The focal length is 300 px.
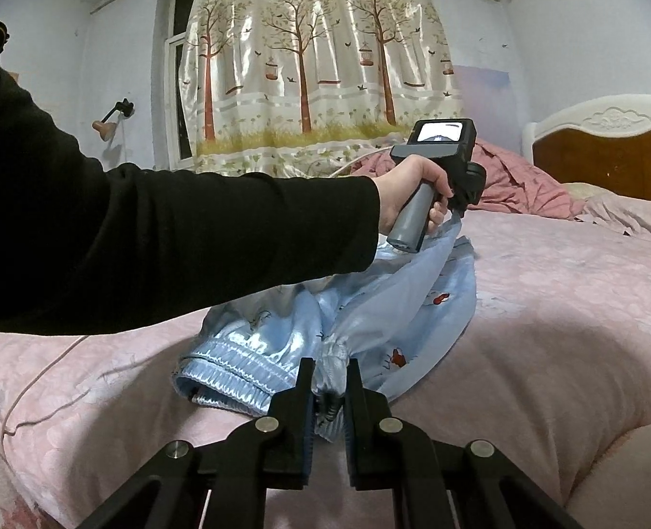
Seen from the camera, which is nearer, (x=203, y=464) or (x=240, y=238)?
(x=203, y=464)

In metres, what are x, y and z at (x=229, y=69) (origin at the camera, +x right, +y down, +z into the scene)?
(-0.485, -1.010, 1.223)

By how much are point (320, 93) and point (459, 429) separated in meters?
1.551

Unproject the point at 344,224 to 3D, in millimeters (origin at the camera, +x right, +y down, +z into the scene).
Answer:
(14, -30, 223)

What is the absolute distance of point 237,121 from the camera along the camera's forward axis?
1285 mm

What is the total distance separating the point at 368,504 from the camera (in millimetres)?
91

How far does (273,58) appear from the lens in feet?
4.267

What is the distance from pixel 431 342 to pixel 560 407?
100 millimetres

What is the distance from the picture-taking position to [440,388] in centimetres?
15.5

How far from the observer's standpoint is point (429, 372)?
17.0cm

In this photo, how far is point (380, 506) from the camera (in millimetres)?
89

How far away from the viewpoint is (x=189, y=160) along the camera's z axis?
63.54 inches

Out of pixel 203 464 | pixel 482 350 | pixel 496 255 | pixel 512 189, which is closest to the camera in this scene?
pixel 203 464

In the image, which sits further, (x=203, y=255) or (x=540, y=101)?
(x=540, y=101)

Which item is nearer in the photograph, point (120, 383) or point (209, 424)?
point (209, 424)

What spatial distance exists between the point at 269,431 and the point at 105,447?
14.4 cm

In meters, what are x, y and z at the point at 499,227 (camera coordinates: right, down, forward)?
(0.427, -0.100, 0.638)

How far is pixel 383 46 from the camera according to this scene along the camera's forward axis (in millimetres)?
1274

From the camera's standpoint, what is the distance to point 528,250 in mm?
419

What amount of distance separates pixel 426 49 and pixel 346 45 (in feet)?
1.502

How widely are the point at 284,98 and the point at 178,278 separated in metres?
1.498

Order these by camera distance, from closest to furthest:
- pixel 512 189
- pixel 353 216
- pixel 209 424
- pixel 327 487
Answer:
pixel 327 487 → pixel 209 424 → pixel 353 216 → pixel 512 189

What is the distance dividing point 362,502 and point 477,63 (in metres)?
1.991
